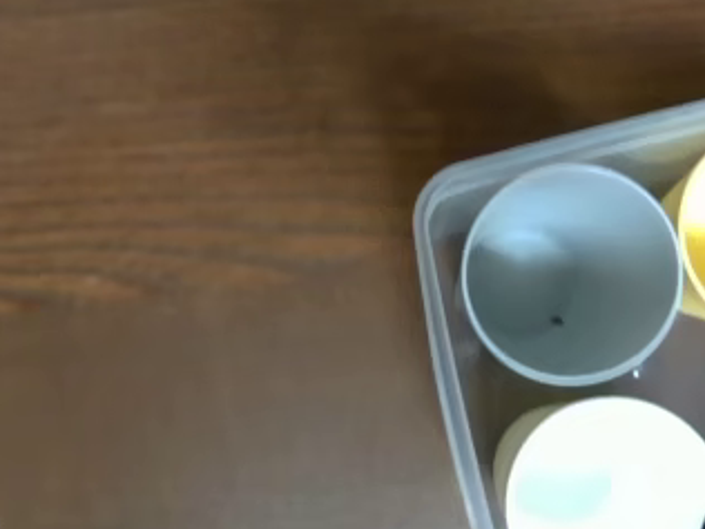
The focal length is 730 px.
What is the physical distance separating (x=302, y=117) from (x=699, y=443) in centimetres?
22.0

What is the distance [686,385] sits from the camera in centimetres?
33.6

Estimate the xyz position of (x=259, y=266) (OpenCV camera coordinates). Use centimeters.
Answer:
(-4.4, 0.1, 34.5)

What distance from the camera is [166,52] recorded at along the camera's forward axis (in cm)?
35.6

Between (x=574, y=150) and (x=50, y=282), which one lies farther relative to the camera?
(x=50, y=282)

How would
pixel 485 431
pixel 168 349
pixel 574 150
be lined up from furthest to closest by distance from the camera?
pixel 168 349, pixel 485 431, pixel 574 150

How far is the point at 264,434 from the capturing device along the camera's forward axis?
1.109ft

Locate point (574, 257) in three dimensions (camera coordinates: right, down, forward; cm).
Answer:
(10.0, -0.3, 33.0)

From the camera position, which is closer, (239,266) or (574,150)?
(574,150)

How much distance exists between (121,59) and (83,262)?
0.332 feet

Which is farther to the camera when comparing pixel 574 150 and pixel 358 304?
pixel 358 304

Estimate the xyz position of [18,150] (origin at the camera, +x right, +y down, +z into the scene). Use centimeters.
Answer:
(-16.4, -5.6, 35.2)

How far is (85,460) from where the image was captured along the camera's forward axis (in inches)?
13.28

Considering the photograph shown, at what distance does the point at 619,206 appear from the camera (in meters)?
0.269

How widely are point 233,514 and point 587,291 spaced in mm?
192

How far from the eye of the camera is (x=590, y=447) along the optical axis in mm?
251

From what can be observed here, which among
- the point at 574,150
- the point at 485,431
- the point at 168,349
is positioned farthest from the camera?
the point at 168,349

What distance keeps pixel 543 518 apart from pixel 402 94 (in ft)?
0.665

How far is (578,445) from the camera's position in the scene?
0.251 m

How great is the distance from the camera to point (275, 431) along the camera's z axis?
1.109 ft

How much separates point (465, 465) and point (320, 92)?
0.641 feet

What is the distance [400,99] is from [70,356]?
0.201 metres

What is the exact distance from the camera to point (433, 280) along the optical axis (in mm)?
245
